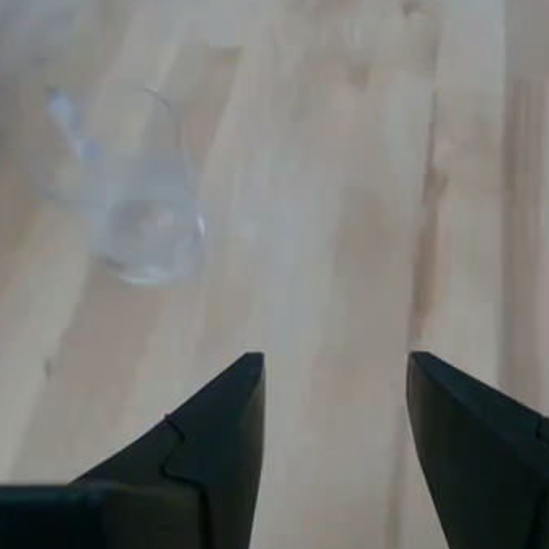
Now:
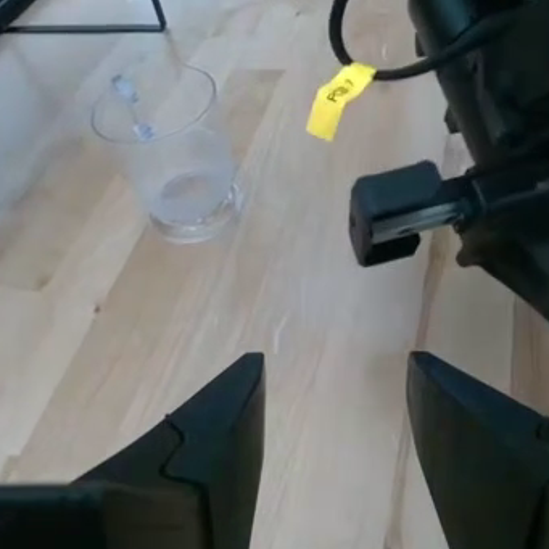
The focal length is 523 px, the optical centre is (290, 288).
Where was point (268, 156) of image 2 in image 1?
[231, 169]
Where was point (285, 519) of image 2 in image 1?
out of view
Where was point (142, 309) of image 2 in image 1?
[101, 367]
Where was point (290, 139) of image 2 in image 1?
[255, 147]
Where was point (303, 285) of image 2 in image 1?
[279, 339]
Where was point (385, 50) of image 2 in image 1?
[359, 32]
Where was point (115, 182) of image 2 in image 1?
[53, 196]
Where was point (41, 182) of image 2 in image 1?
out of view
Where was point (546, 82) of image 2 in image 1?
moved
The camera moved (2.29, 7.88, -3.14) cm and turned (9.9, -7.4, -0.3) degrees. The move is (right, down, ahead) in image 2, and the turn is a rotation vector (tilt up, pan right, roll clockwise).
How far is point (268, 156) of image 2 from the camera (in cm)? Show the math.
Same point in image 1: (231, 169)
Lens distortion: small
Without the rotation = (231, 169) rotated by (-9.9, 7.4, 0.3) degrees = (300, 262)
Parallax in y = 262 - 156 = 106 px
Pixels from centre = 262 - 288 = -26 px
Depth = (focal length * move down - pixels from centre * move ahead) / parallax = (523 * 7.88 - (-26) * (-3.14)) / 106 = (4121.24 - 81.64) / 106 = 4039.6 / 106 = 38.1 cm
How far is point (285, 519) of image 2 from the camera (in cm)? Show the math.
Same point in image 1: out of view, so can't triangulate
Depth by eye ~ 23.3 cm
